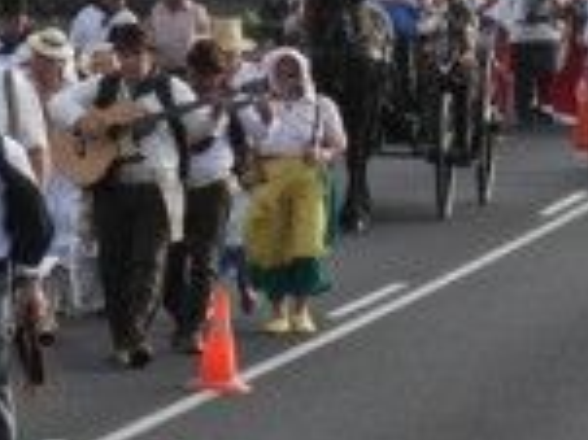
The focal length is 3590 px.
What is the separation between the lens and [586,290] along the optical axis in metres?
23.8

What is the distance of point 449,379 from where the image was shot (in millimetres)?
19133

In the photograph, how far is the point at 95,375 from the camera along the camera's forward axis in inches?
753

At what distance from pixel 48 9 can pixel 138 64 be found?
3622cm

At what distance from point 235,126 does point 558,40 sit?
1820 cm

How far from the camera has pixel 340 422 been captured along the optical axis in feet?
57.1

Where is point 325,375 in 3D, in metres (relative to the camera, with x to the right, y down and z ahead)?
(0.17, 0.83, 19.30)

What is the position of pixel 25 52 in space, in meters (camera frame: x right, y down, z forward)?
(-1.58, -0.99, 21.14)

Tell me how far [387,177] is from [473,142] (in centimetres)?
356

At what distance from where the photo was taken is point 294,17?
28.5m

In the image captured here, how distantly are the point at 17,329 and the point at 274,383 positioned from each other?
3285 millimetres

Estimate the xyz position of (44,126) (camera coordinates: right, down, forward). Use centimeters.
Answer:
(-129, -49, 1863)

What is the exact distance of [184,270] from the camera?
66.6 feet

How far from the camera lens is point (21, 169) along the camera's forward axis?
48.3ft

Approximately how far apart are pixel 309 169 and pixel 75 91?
2.06 metres

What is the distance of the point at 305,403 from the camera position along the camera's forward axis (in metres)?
18.2

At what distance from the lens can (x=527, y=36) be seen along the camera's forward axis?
37.8 metres

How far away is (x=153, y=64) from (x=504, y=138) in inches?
730
